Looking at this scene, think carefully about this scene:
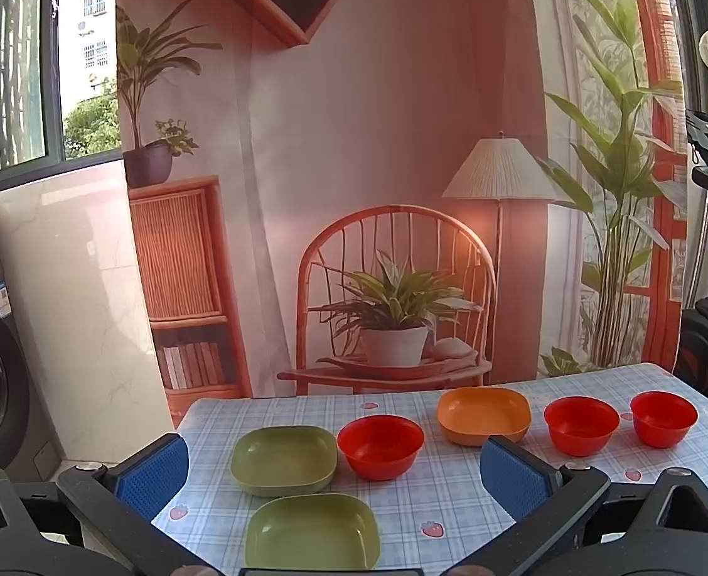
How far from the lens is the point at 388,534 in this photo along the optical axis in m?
0.492

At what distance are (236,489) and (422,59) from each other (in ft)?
2.633

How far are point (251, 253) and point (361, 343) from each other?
0.959ft

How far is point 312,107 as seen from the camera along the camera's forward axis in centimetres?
84.5

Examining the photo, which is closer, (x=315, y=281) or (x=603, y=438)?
(x=603, y=438)

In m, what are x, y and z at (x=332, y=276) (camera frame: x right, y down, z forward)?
(-0.042, -0.023, 0.936)

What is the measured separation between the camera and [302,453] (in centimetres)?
65.1

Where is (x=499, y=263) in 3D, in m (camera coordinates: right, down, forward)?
(0.300, -0.053, 0.933)

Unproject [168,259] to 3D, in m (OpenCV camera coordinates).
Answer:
(-0.381, -0.063, 0.917)

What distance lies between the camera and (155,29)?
79.2 cm

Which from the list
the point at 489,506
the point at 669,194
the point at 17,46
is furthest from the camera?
the point at 17,46

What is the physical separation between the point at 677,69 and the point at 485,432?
92.8 centimetres

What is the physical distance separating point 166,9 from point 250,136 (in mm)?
343

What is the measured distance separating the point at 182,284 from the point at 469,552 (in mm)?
747

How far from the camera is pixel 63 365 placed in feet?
4.349

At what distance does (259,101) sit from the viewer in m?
0.840

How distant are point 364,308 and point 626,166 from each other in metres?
0.657

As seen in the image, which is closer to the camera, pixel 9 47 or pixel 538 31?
pixel 538 31

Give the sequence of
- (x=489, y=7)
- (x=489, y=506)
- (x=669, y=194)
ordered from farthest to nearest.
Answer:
1. (x=669, y=194)
2. (x=489, y=7)
3. (x=489, y=506)

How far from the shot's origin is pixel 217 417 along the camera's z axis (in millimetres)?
775

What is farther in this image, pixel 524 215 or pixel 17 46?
pixel 17 46

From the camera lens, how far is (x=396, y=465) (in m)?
0.564

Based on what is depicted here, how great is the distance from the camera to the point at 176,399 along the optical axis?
100.3cm
